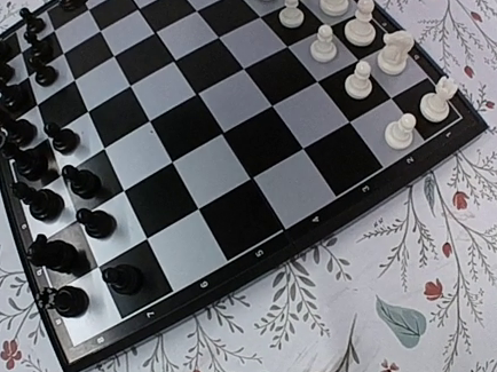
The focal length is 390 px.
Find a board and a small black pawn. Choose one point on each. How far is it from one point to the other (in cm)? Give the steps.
Board: at (233, 152), depth ≈ 21.1 cm
Small black pawn: at (123, 278), depth ≈ 19.4 cm
Gap across the image ≈ 8.7 cm
Depth gap = 21.1 - 19.4 = 1.7 cm
Straight-line distance = sqrt(gap across the image^2 + depth gap^2) = sqrt(8.7^2 + 1.7^2) = 8.9 cm
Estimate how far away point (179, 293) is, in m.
0.19
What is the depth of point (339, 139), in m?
0.20
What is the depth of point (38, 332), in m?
0.22
